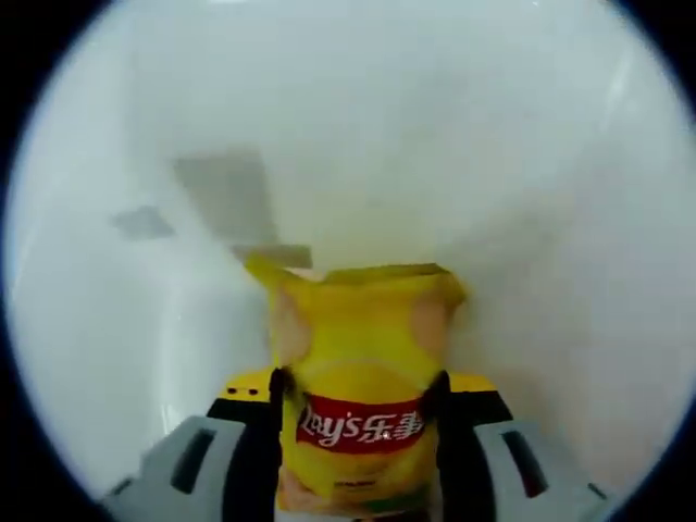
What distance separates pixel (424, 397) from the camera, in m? 0.086
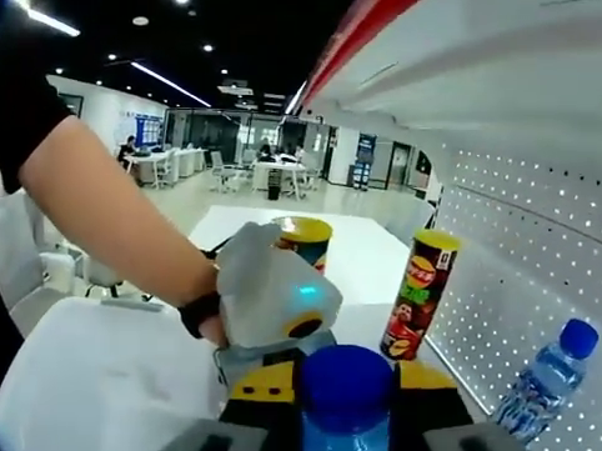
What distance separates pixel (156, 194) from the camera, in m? 5.290
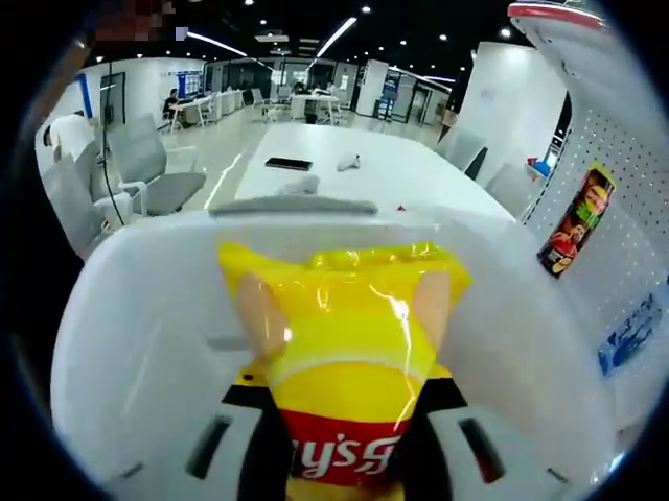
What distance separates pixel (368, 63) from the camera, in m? 4.701
